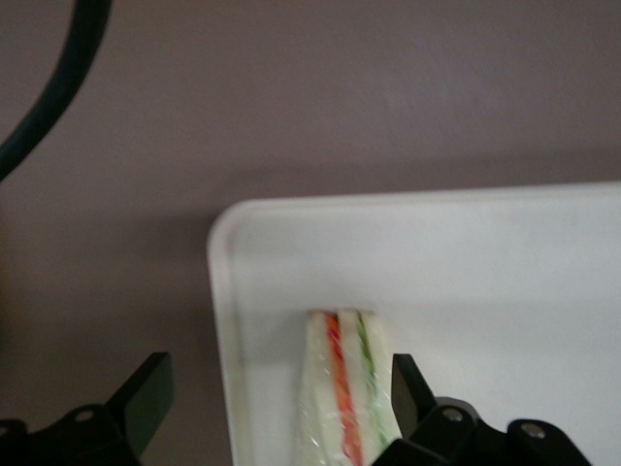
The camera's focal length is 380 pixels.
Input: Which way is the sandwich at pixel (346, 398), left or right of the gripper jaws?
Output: right
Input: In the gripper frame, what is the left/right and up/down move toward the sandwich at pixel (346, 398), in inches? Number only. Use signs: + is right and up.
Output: (1.2, -1.6)
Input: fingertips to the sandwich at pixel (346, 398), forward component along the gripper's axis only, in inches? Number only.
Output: 1.3
